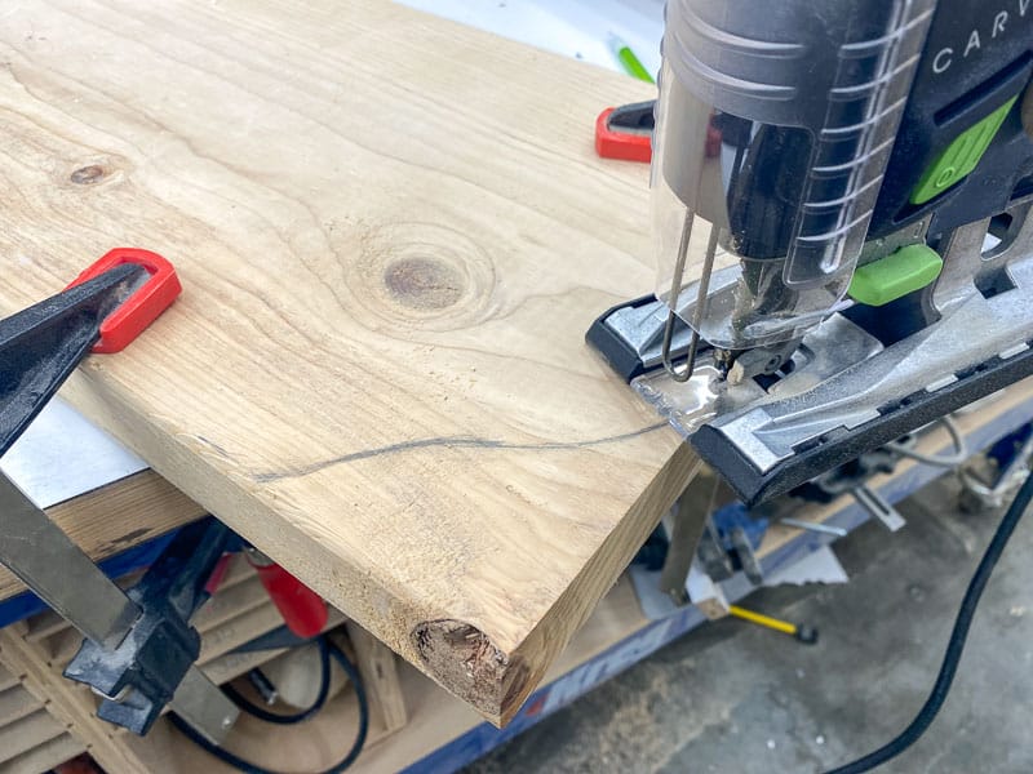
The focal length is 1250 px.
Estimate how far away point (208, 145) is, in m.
0.51
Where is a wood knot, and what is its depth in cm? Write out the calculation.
Pixel: (419, 277)
Edges: (345, 267), (493, 287)
Apparent size = √((493 − 345)² + (287 − 267)²) = 149 px
Physical size ≈ 5.5 cm
Distance = focal length × physical size / apparent size = 1250 × 5.5 / 149 = 46.1 cm
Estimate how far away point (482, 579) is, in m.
0.36
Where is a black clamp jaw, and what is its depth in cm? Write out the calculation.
Pixel: (155, 631)
Edges: (109, 721), (214, 520)
Apparent size = √((214 − 109)² + (721 − 520)²) = 227 px
Physical size ≈ 8.3 cm
Distance = focal length × physical size / apparent size = 1250 × 8.3 / 227 = 45.7 cm
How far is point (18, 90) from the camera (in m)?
0.53
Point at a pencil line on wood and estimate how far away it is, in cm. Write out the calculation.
Pixel: (452, 445)
Edges: (255, 476), (665, 426)
Apparent size = √((665 − 255)² + (476 − 426)²) = 413 px
Physical size ≈ 13.2 cm
Distance = focal length × physical size / apparent size = 1250 × 13.2 / 413 = 40.0 cm
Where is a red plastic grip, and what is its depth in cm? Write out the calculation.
Pixel: (137, 301)
Edges: (109, 351), (154, 253)
Apparent size = √((154 − 109)² + (351 − 253)²) = 108 px
Physical size ≈ 3.7 cm
Distance = focal length × physical size / apparent size = 1250 × 3.7 / 108 = 42.8 cm
